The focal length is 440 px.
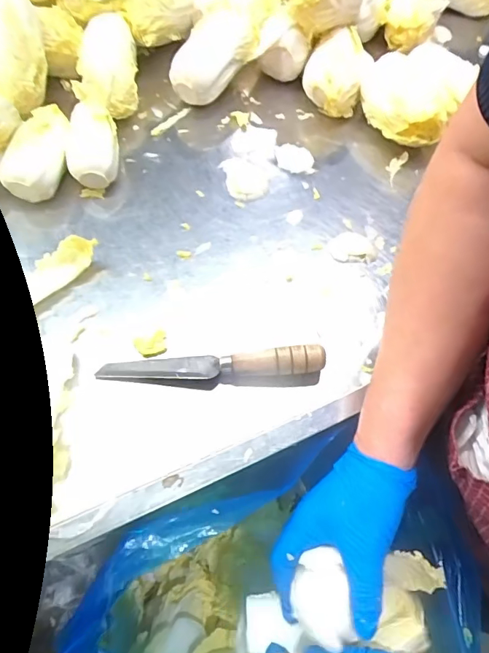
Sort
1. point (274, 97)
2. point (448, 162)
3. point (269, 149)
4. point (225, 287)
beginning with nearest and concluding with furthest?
point (448, 162), point (225, 287), point (269, 149), point (274, 97)

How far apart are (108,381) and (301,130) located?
412 millimetres

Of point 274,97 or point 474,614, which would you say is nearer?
point 474,614

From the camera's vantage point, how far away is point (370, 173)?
55.8 cm

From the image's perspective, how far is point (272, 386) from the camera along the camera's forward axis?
0.40 metres

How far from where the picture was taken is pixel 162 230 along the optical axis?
1.608 ft

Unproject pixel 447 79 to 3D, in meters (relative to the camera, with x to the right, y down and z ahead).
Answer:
(0.261, -0.316, 0.576)

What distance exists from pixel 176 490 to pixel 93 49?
1.646ft

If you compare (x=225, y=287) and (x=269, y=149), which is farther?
(x=269, y=149)

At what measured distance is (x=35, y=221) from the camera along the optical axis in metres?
0.48

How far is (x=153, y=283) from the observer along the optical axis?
457mm

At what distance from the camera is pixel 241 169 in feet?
1.77

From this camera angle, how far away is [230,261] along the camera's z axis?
0.47 meters

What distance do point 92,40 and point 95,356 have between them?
0.39 m

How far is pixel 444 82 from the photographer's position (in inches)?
22.58

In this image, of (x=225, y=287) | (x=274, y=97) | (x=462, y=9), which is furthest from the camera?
(x=462, y=9)

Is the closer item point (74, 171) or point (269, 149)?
point (74, 171)

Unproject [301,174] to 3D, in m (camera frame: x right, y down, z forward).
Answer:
(0.069, -0.184, 0.545)

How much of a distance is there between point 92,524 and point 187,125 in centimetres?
47.7

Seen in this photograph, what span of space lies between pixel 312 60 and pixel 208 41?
0.14 meters

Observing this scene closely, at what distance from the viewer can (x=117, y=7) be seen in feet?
1.85

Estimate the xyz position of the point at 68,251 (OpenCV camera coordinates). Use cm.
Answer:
(-17.2, -7.3, 44.3)

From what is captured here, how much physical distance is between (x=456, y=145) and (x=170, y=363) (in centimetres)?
27.9
